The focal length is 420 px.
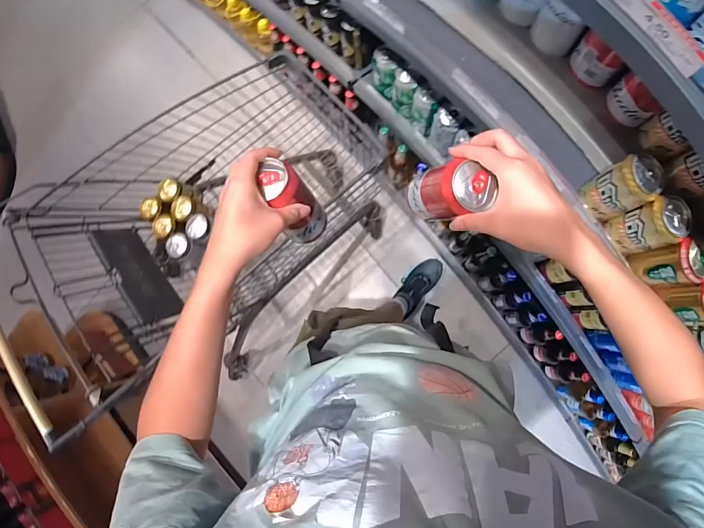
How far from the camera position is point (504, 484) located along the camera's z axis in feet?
0.83

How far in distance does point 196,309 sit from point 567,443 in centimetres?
149.7

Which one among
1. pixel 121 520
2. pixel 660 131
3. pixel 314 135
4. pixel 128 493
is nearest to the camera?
pixel 121 520

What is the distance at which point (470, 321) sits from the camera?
1416 millimetres

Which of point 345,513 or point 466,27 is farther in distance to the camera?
point 466,27

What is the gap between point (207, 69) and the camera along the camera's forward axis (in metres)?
1.57

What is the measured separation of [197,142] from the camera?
0.95 metres

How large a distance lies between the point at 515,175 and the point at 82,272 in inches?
32.12

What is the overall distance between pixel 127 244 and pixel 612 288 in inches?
38.23

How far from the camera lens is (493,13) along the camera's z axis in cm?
54.4

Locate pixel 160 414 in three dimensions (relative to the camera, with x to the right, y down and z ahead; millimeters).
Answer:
(-194, 147, 368)

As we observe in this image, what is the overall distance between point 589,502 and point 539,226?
23.1cm

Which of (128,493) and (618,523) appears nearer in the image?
(618,523)

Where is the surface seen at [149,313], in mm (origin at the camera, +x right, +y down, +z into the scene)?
(-432, 97, 811)

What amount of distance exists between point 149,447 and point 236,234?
0.751 feet

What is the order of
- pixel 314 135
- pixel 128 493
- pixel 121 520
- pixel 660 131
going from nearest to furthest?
pixel 121 520
pixel 128 493
pixel 660 131
pixel 314 135

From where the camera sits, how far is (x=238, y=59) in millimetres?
1502

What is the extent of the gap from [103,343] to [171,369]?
110.4 cm

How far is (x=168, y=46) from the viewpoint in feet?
5.41

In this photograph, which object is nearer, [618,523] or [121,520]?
[618,523]

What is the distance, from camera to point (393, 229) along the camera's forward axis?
1.49 metres

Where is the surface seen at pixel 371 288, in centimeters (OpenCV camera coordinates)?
(7.1, 8.9, 149.2)

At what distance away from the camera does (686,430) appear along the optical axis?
0.26m
